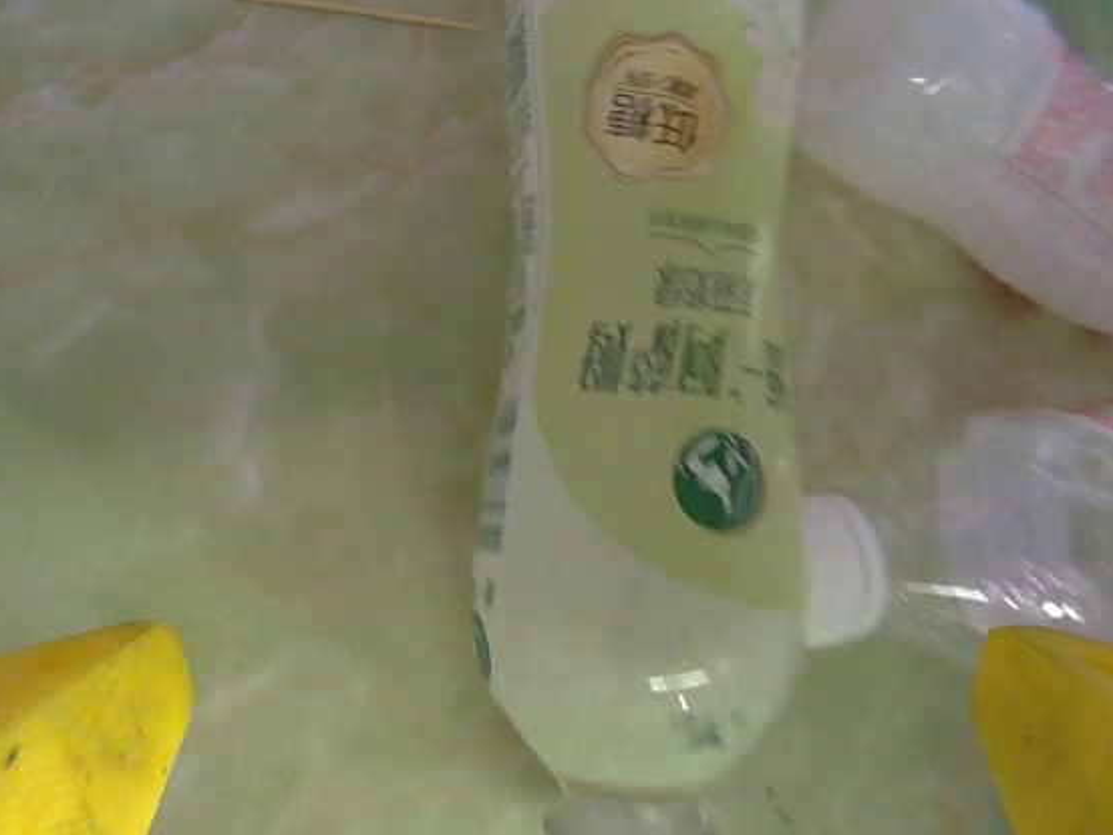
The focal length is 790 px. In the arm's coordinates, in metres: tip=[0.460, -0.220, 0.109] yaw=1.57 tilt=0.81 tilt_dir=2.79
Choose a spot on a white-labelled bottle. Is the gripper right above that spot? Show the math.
White-labelled bottle: at (946, 101)
Where the gripper would land: (491, 596)
Offset right in the picture ~ 0.094 m
Offset up in the picture ~ 0.106 m
Picture right, in the arm's axes = (cos(yaw), sin(yaw)) = (cos(1.57), sin(1.57)) = (0.001, 1.000)
Picture up, in the arm's axes = (-sin(yaw), cos(yaw)) = (-1.000, 0.001)
Move = offset right * picture right + offset up * picture up = 0.094 * (0.001, 1.000) + 0.106 * (-1.000, 0.001) = (-0.106, 0.094) m
Target = tip + move = (0.460, -0.220) + (-0.106, 0.094) = (0.354, -0.126) m
Distance to move = sqrt((-0.106)**2 + 0.094**2) = 0.142 m
Lined up (within 0.02 m)? 0.142 >= 0.02, so no
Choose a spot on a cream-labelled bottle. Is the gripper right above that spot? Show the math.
Cream-labelled bottle: at (639, 618)
Where the gripper would land: (491, 596)
Offset right in the picture ~ 0.020 m
Offset up in the picture ~ -0.002 m
Picture right, in the arm's axes = (cos(yaw), sin(yaw)) = (cos(1.57), sin(1.57)) = (0.001, 1.000)
Picture up, in the arm's axes = (-sin(yaw), cos(yaw)) = (-1.000, 0.001)
Move = offset right * picture right + offset up * picture up = 0.020 * (0.001, 1.000) + (-0.002) * (-1.000, 0.001) = (0.002, 0.020) m
Target = tip + move = (0.460, -0.220) + (0.002, 0.020) = (0.462, -0.200) m
Distance to move = sqrt(0.002**2 + 0.020**2) = 0.02010 m
Lined up (within 0.02 m)? 0.02010 >= 0.02, so no
